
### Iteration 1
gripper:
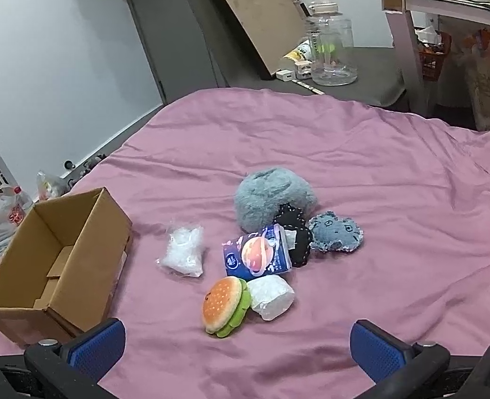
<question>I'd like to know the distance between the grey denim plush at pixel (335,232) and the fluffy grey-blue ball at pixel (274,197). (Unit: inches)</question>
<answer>~3.2 inches</answer>
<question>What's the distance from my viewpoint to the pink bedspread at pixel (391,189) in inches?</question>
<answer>~18.0 inches</answer>
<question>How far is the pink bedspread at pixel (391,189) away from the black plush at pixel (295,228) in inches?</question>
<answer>~6.4 inches</answer>
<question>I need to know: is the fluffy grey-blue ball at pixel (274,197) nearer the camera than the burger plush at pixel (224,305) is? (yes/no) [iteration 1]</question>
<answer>no</answer>

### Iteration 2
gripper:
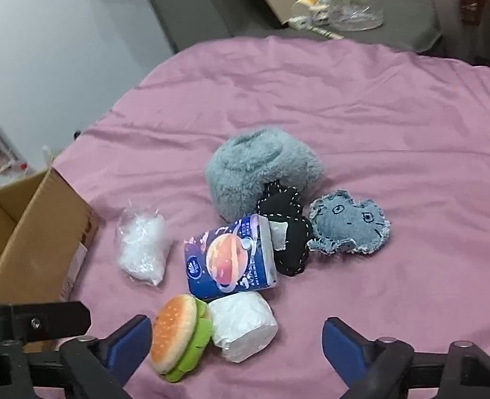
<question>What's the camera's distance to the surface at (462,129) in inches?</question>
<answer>~12.6 inches</answer>
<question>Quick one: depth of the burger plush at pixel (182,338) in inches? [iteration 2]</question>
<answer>~8.4 inches</answer>

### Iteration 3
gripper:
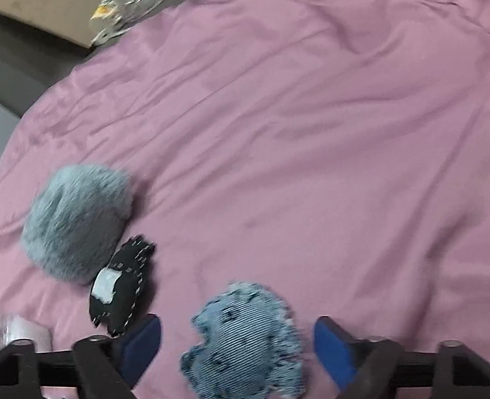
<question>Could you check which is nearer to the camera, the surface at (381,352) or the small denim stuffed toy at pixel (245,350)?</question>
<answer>the surface at (381,352)</answer>

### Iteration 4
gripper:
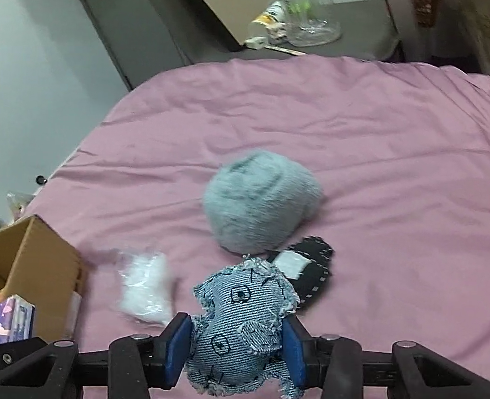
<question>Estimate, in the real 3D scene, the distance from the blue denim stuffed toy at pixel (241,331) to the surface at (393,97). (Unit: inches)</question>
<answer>~14.8 inches</answer>
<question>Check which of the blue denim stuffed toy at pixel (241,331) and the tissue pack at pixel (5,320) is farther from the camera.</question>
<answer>the tissue pack</answer>

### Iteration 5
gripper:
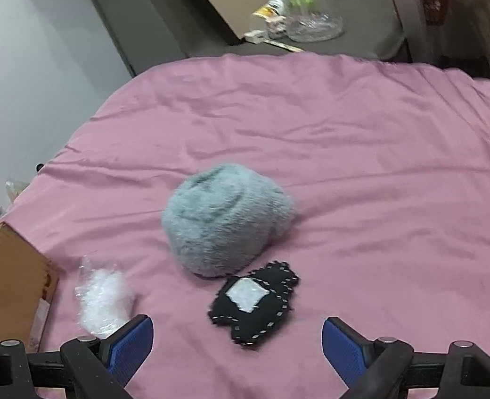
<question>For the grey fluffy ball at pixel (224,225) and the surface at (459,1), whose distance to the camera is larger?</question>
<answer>the surface at (459,1)</answer>
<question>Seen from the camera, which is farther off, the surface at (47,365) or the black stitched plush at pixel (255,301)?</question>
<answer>the black stitched plush at pixel (255,301)</answer>
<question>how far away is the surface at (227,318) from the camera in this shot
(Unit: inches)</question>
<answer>~9.3 inches</answer>
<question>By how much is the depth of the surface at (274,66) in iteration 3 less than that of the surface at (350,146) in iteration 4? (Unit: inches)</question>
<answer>4.5 inches</answer>
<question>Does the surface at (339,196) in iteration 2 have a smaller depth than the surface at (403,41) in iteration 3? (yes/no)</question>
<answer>no</answer>
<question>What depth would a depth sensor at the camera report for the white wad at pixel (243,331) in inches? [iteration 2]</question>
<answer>~8.4 inches</answer>
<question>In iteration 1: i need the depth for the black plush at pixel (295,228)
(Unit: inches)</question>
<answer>~15.8 inches</answer>
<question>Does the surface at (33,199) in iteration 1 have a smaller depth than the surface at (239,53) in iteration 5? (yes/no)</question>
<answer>no</answer>
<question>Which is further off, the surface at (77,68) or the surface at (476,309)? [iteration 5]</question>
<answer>the surface at (77,68)</answer>
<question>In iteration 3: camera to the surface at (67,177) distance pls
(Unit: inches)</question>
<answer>~9.2 inches</answer>
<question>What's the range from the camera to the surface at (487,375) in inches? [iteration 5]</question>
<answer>~2.6 inches</answer>
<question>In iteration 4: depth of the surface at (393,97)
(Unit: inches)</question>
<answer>~15.8 inches</answer>
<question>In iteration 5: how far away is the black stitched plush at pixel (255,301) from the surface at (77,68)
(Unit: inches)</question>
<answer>~62.7 inches</answer>
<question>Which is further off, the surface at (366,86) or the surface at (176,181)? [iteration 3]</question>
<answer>the surface at (176,181)</answer>
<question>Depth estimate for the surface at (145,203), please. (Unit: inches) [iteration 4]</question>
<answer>~16.5 inches</answer>
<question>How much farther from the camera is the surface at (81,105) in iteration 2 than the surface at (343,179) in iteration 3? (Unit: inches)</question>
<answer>50.0 inches</answer>
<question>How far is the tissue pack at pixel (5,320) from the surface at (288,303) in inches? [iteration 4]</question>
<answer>~6.3 inches</answer>
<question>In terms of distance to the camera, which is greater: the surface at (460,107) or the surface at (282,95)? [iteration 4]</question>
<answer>the surface at (282,95)</answer>
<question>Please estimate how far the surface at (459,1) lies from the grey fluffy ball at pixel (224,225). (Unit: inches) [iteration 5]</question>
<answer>~29.5 inches</answer>
